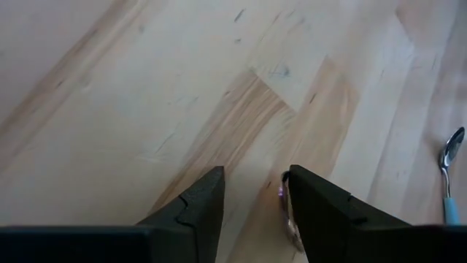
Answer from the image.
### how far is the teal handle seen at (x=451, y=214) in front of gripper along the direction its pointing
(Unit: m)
0.082 m

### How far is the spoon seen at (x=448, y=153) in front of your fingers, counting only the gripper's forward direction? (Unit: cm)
10.3 cm

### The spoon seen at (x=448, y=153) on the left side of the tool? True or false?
false

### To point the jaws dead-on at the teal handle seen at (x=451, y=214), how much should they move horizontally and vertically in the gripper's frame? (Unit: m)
right 0.189 m, then down 0.089 m

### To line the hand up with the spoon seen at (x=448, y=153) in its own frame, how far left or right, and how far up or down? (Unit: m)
right 0.188 m, then down 0.037 m

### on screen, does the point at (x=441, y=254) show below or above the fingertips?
below

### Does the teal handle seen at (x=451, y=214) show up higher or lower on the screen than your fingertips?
lower

